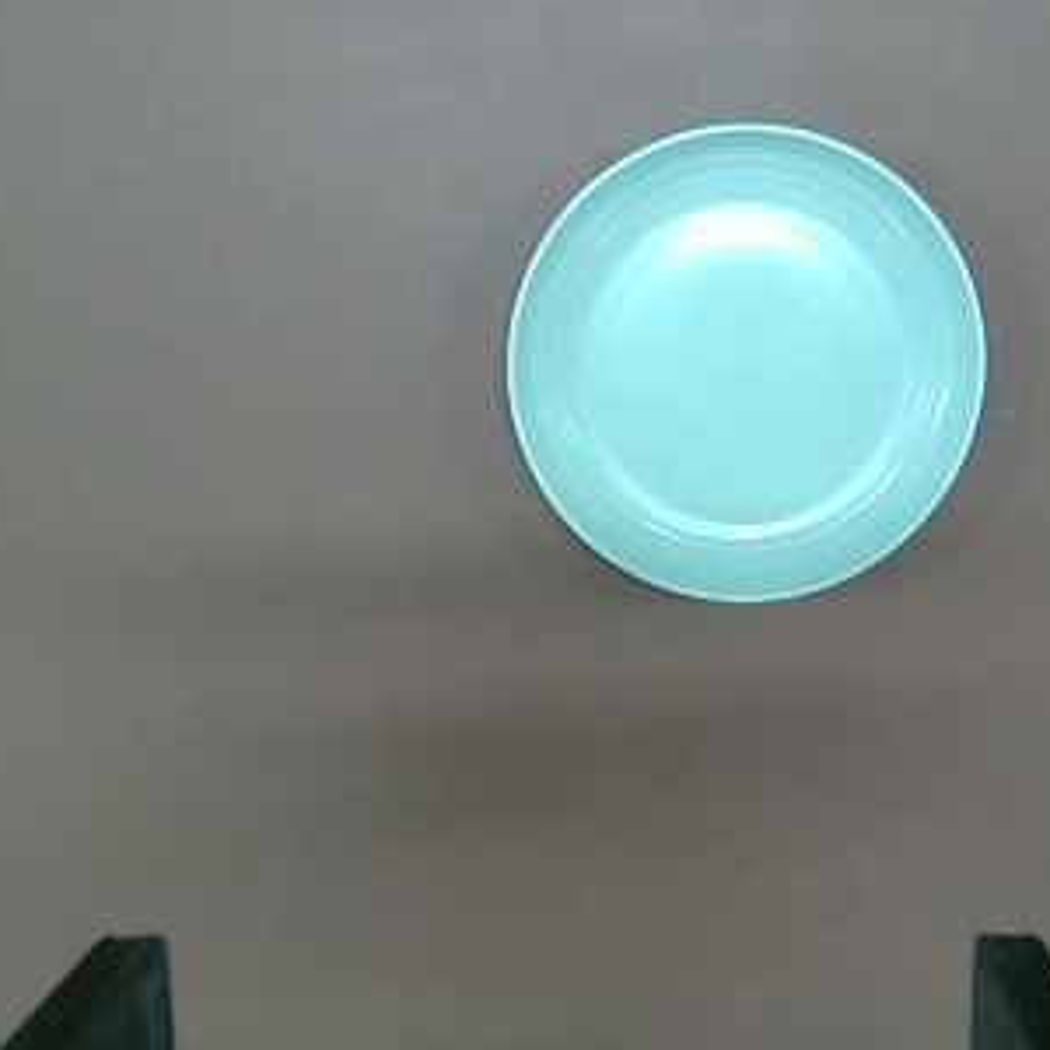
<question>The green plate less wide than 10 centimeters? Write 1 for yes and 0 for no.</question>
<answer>0</answer>
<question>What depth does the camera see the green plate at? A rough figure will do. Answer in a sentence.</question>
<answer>The distance from the camera to the green plate comes out to 58 centimeters.</answer>
